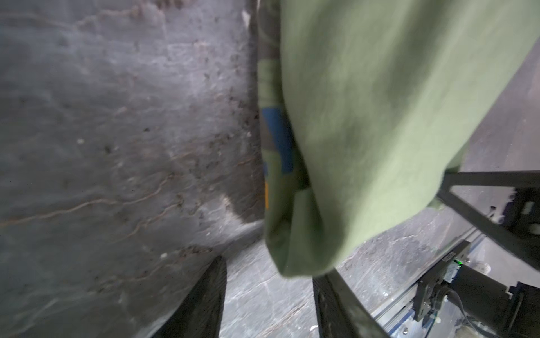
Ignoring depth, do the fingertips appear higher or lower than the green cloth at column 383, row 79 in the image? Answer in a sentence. In the image, the fingertips appear lower than the green cloth at column 383, row 79.
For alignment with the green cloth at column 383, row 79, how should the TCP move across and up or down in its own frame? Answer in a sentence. The sideways and vertical offset from the gripper's axis to the green cloth is 1.6 in right and 3.2 in up.
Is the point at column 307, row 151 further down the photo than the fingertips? No.
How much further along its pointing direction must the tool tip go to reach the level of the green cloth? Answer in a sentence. The approach-axis offset between the TCP and the green cloth is 0.3 in.
